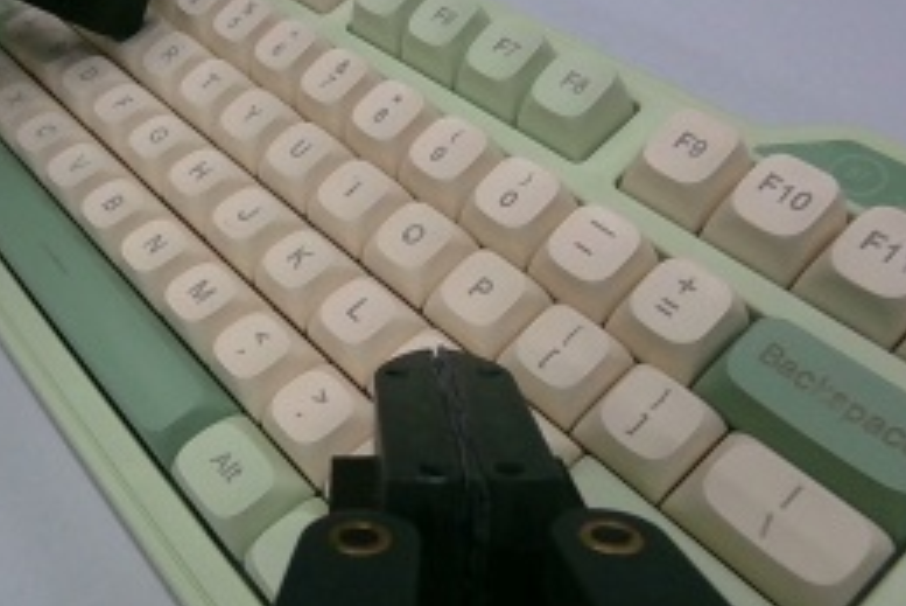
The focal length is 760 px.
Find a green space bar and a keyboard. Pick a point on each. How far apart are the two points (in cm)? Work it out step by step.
Green space bar: pixel (152, 376), depth ≈ 14.9 cm
Keyboard: pixel (264, 197), depth ≈ 16.6 cm
Gap across the image ≈ 4.3 cm
Depth gap = 16.6 - 14.9 = 1.7 cm
Distance = sqrt(gap across the image^2 + depth gap^2) = sqrt(4.3^2 + 1.7^2) = 4.6 cm
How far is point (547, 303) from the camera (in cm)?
13.9
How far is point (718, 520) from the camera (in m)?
0.113
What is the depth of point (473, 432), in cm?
7.8
